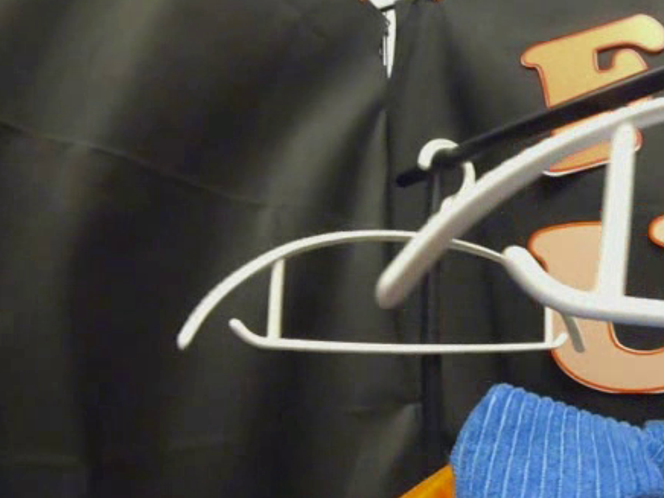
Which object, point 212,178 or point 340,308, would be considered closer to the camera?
point 212,178

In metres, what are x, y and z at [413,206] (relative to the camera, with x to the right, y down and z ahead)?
(0.149, -0.089, 0.888)

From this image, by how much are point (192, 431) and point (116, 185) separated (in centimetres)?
32.5

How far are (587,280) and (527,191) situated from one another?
197 millimetres

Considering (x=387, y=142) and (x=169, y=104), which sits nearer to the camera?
(x=169, y=104)

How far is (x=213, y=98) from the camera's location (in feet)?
2.078

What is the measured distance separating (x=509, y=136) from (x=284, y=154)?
0.478m

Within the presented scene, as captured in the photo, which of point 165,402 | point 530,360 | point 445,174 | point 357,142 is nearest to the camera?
point 445,174

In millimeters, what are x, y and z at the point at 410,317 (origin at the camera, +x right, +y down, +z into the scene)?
(134, 137, 848)

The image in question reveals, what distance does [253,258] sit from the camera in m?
0.674

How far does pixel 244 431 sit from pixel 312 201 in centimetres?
40.5

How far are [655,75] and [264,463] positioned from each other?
661 mm

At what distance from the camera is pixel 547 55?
0.734 metres

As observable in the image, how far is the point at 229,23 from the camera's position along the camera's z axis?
0.647 m

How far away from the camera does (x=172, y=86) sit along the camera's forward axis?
57.8cm

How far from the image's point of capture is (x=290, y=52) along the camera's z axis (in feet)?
2.481

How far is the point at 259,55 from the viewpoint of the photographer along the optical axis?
2.298ft

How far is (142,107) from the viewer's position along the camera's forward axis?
54.4 centimetres

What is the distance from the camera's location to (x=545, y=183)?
0.711 m

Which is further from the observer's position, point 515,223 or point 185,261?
point 515,223

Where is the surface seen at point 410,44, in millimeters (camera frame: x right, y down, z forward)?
(142, -496, 961)

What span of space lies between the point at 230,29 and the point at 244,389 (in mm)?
557

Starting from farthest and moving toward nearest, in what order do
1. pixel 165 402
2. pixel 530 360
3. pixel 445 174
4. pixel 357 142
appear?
pixel 357 142 > pixel 530 360 > pixel 165 402 > pixel 445 174
